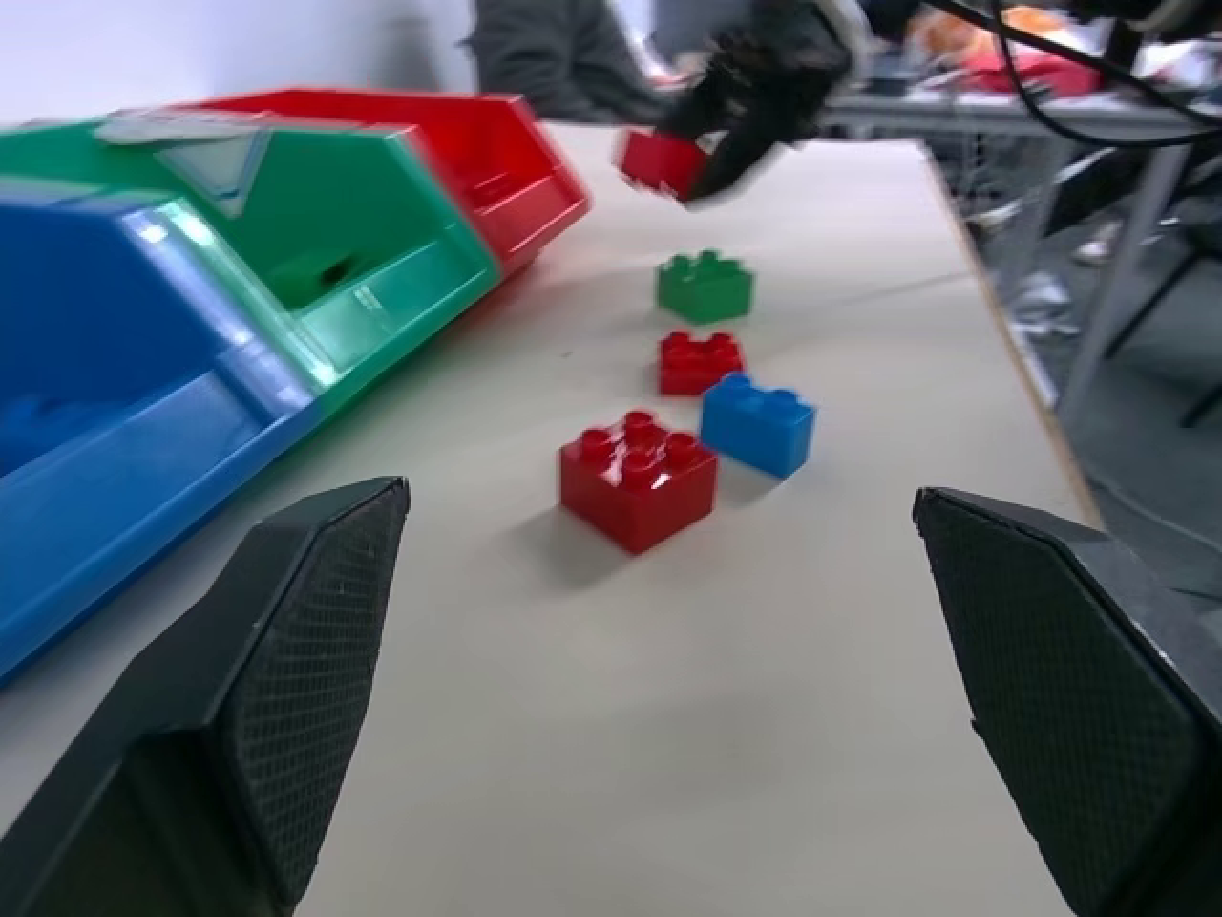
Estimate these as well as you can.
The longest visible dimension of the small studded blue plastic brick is 4 centimetres.
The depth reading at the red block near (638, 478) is 20 centimetres.
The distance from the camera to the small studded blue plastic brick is 23 centimetres.
